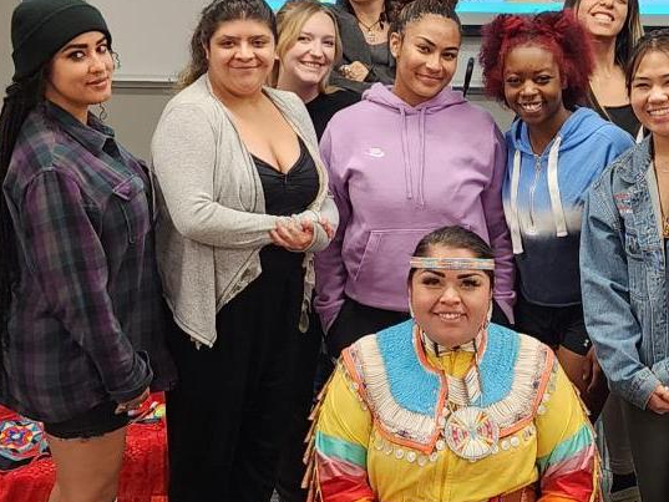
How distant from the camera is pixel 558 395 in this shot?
104 inches

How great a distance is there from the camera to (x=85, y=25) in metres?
2.89

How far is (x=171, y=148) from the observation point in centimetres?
305

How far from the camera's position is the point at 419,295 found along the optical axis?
2.58 metres

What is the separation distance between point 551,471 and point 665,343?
0.45 m

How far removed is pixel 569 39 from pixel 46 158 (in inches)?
43.4

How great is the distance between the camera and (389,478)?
102 inches

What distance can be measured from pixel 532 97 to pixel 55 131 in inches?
36.9

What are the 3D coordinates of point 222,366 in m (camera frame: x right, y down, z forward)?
(-0.21, 0.23, 3.17)

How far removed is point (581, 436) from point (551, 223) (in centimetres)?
70

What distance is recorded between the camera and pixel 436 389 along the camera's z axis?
8.54 ft

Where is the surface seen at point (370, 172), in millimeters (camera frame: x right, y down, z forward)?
(77, -160, 3243)

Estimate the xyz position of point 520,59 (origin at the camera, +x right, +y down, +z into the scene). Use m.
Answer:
(0.38, -0.39, 3.19)

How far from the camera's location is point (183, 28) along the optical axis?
6419 mm

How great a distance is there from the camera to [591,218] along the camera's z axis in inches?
118

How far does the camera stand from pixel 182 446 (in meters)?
3.25
